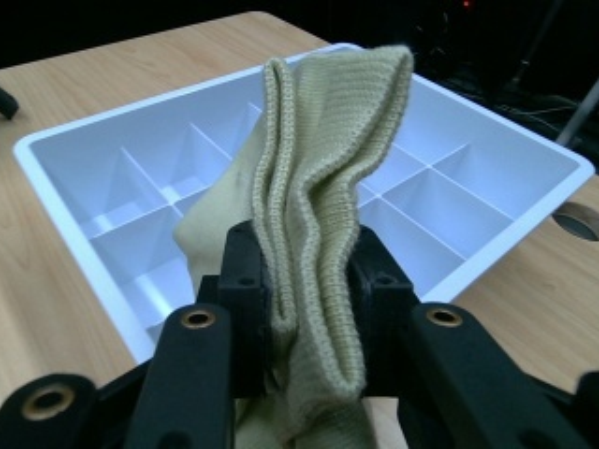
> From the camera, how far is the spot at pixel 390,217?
28.6 centimetres
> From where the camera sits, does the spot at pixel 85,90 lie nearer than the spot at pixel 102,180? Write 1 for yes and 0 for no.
0
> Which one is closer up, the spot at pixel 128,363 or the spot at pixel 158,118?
the spot at pixel 128,363
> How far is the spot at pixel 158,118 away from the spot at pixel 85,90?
20.4 centimetres
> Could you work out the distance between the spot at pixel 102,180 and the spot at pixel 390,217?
21.2 centimetres
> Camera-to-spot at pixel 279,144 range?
9.5 centimetres
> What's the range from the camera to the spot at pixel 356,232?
8.7 centimetres
